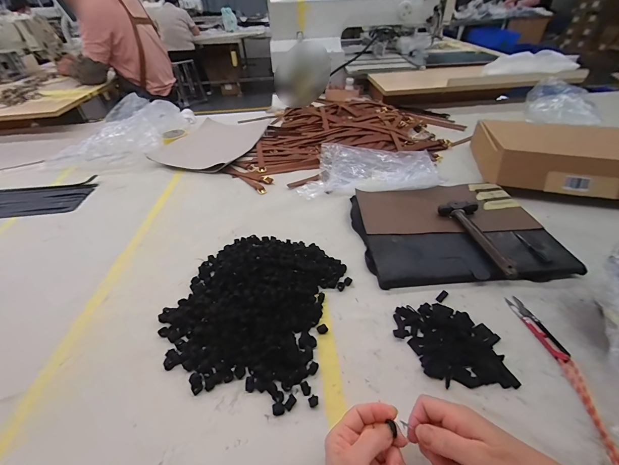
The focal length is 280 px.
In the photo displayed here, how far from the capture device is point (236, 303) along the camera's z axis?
44.9cm

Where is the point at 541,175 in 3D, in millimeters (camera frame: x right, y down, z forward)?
(552, -136, 673)

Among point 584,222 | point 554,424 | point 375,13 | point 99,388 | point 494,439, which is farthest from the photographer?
point 375,13

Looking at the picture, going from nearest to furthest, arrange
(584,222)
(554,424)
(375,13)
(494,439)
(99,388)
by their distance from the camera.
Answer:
(494,439) < (554,424) < (99,388) < (584,222) < (375,13)

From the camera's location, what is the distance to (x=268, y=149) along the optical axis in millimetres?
914

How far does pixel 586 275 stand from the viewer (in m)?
0.49

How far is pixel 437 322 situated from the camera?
1.383ft

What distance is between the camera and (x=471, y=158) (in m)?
0.89

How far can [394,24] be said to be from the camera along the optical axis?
1.63m

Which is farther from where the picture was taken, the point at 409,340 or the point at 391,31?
the point at 391,31

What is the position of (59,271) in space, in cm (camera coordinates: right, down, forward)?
(-52.5, 8.1, 59.4)

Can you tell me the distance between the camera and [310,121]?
1023 mm

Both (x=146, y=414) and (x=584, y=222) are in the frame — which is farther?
(x=584, y=222)

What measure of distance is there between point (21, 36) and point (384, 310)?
82.99 inches

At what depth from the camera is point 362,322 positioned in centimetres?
43.4

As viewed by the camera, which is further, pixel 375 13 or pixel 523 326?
pixel 375 13

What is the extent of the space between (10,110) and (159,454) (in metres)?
1.56

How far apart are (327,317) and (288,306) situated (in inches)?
2.51

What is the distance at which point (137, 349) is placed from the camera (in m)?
0.41

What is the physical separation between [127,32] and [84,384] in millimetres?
1603

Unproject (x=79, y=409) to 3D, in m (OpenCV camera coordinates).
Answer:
(-0.292, 0.224, 0.358)

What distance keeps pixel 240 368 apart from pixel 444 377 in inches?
10.61

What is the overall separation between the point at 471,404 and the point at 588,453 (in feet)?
0.38
